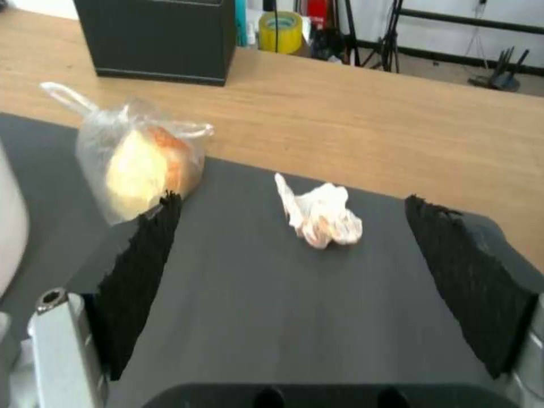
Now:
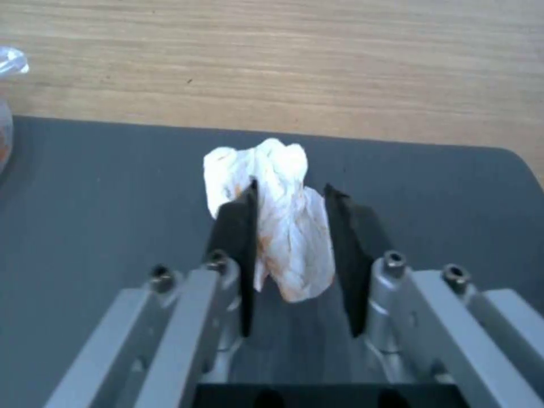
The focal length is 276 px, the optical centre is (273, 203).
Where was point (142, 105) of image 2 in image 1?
[261, 158]
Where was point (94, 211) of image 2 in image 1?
[240, 203]
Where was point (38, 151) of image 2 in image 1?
[214, 172]
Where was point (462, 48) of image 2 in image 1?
[472, 148]
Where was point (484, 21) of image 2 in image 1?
[496, 131]
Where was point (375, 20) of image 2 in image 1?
[407, 123]
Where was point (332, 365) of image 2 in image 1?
[352, 296]
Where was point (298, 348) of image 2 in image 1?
[335, 284]
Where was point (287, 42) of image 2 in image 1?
[344, 132]
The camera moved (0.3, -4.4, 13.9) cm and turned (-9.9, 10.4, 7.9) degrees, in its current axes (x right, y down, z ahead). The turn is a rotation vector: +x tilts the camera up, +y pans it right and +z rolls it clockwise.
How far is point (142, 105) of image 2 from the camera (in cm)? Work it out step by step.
Same point in image 1: (261, 158)
Lens distortion: small, but non-square pixels can throw off triangulation
Depth by eye ≈ 18.4 cm
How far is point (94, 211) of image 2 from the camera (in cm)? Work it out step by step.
Same point in image 1: (240, 203)
Lens distortion: small
Corrected for the turn = (240, 203) rotated by (9.9, -10.4, -7.9) degrees = (184, 162)
Shift in x = 184 - 94 = 90 px
Pixels from centre = 184 - 273 = -89 px
Depth = (focal length · move right - pixels from centre · move ahead) / shift = (276 · 0.3 - (-89) · 13.9) / 90 = (82.8 - (-1237.1)) / 90 = 1319.9 / 90 = 14.7 cm
